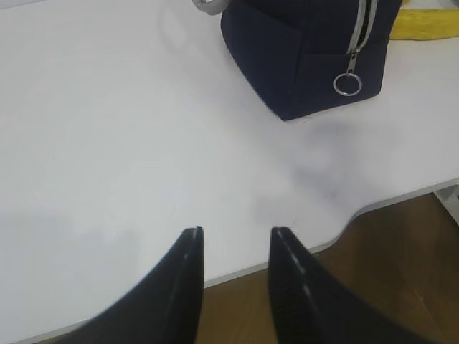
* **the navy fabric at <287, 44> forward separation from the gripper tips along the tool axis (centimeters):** 29.7
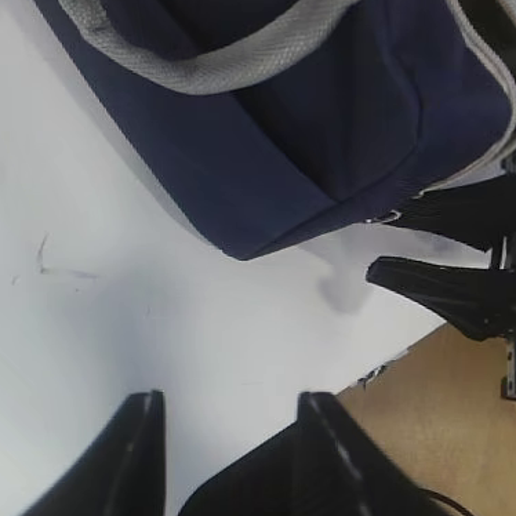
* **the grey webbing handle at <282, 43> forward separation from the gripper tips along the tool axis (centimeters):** 13.9
